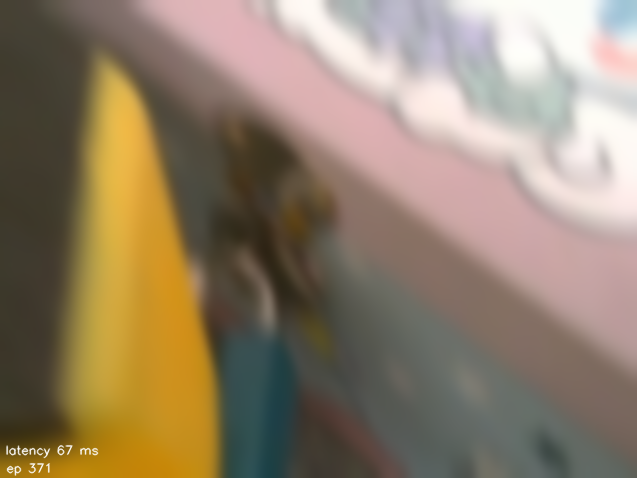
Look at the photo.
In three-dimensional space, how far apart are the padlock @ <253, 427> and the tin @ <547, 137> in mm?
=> 51 millimetres
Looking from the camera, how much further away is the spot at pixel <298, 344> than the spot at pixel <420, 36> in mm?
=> 27 millimetres
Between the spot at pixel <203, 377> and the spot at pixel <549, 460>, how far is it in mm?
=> 52 millimetres
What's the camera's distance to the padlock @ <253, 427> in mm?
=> 102 millimetres
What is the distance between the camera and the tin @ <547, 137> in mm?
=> 103 millimetres
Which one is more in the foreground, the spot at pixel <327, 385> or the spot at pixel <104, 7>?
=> the spot at pixel <104, 7>
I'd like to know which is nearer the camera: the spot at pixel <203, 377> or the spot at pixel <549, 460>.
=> the spot at pixel <203, 377>
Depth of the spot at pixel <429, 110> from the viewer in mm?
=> 104 millimetres
